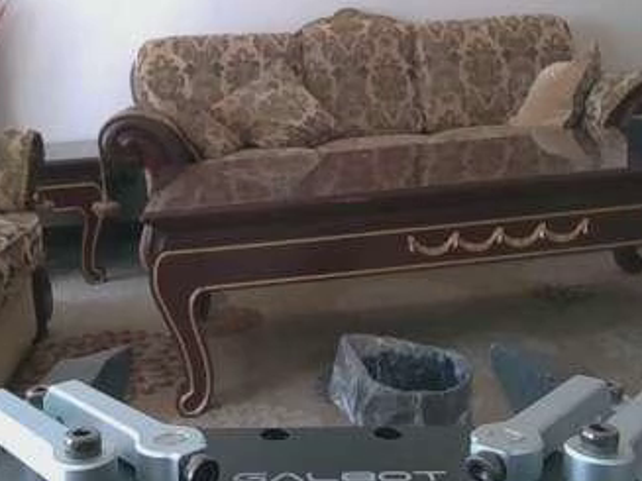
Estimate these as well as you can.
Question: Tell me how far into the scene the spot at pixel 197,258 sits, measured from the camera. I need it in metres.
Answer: Roughly 1.806 metres.

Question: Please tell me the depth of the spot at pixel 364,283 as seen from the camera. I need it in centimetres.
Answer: Roughly 274.2 centimetres.

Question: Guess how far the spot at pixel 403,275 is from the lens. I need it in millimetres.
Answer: Roughly 2771 millimetres.

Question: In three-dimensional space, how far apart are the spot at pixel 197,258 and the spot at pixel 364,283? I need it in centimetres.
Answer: Roughly 103.8 centimetres.

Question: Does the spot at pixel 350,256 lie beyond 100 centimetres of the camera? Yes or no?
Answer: Yes.

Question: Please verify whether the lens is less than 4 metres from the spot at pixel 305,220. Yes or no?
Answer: Yes.

